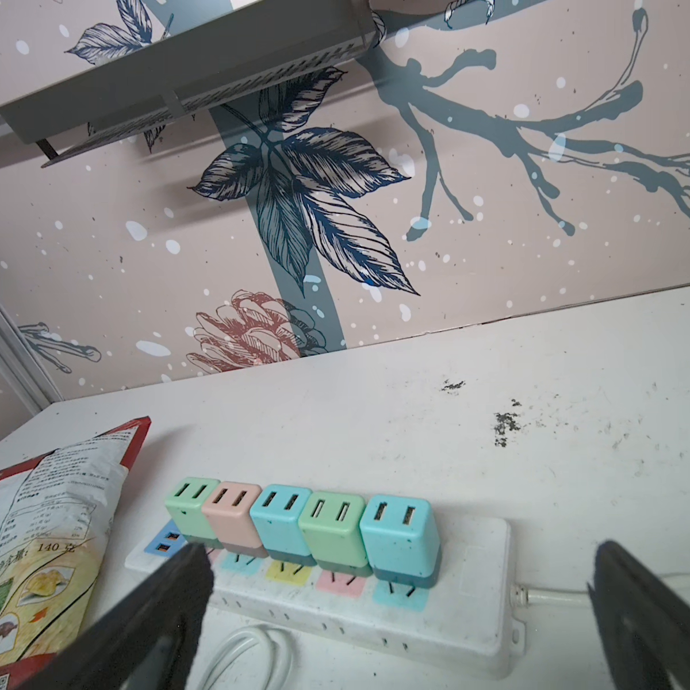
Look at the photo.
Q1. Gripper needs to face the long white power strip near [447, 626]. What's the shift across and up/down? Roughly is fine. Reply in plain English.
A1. 27 mm to the right and 139 mm down, then it's aligned.

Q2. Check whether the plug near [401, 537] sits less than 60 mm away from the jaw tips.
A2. No.

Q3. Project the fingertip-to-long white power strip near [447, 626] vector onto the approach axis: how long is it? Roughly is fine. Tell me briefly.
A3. Around 61 mm forward.

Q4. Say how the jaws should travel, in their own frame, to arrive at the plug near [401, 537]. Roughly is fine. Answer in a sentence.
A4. You'd move 2 mm to the right, 102 mm down and 84 mm forward.

